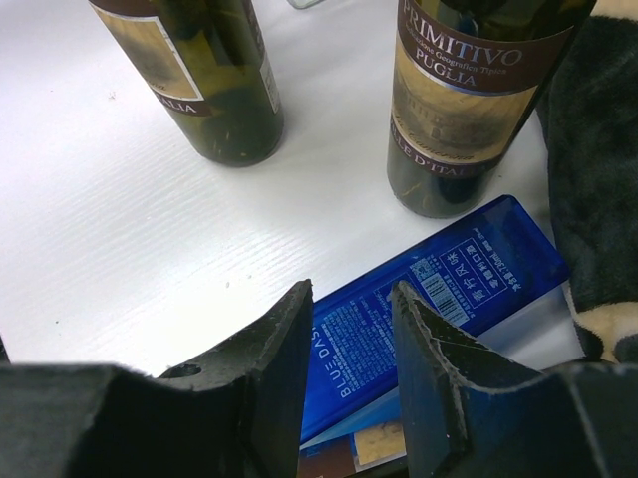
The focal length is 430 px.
Suppose you stand behind the camera facing the same way. Which shoulder, right or left, is the wine bottle at (x=479, y=47) farther from?
Answer: left
To look directly at the label at (x=145, y=39), should a person facing the camera head-on turn right or left?
Answer: right
If your eyes travel down the frame, which of the label at (x=145, y=39) or the blue bottle at (x=485, y=266) is the final one they meet?
Answer: the blue bottle
When the wrist drifts left in the image from above the wine bottle at (x=479, y=47), is it going away from or toward the label at (x=145, y=39)?
Answer: toward
If a gradient fades the image to black at its top edge, which of the label at (x=145, y=39) or the blue bottle at (x=485, y=266) would be dimmed more?
Answer: the label
Would shifting the gripper slightly leftward, as seen by the camera, bring it nearer to the blue bottle at (x=485, y=266)?
Answer: no
